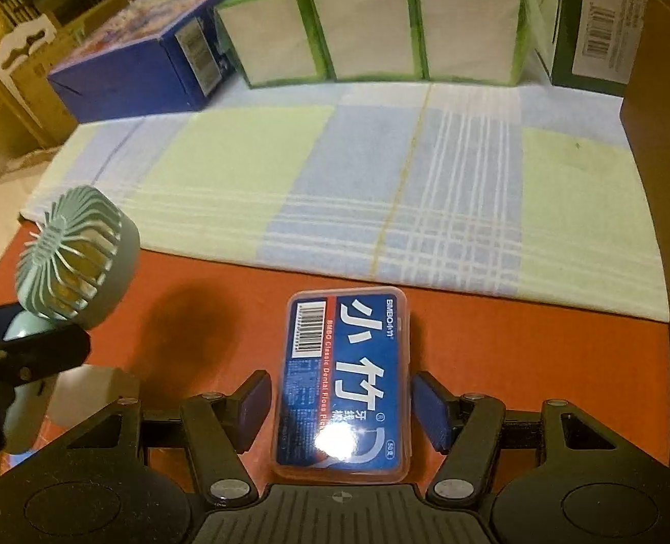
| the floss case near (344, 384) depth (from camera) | 14.4 cm |
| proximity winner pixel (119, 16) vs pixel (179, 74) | Pixel (179, 74) |
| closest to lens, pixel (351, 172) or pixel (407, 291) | Pixel (407, 291) |
